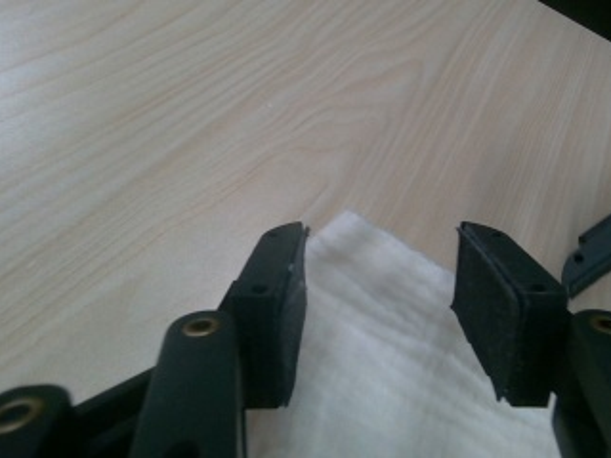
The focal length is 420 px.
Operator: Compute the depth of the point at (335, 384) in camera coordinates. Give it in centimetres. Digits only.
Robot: 14.0
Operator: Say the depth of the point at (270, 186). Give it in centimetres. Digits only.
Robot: 18.1
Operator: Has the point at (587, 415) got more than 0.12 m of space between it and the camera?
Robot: nope
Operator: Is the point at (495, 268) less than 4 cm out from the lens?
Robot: nope
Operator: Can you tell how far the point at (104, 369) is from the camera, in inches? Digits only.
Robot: 5.1
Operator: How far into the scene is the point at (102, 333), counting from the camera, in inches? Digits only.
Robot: 5.4
